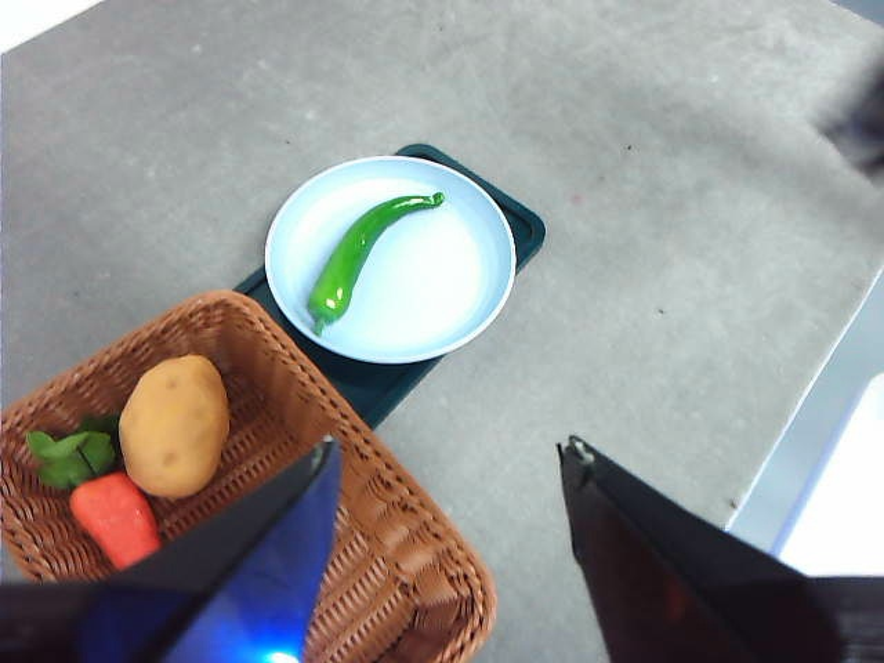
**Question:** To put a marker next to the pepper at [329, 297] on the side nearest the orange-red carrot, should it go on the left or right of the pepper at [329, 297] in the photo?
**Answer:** left

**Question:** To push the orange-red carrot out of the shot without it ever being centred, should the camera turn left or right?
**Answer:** right

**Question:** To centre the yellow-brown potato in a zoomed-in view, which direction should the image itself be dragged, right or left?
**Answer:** right

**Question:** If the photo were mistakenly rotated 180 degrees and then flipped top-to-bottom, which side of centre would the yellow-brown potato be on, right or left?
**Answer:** right

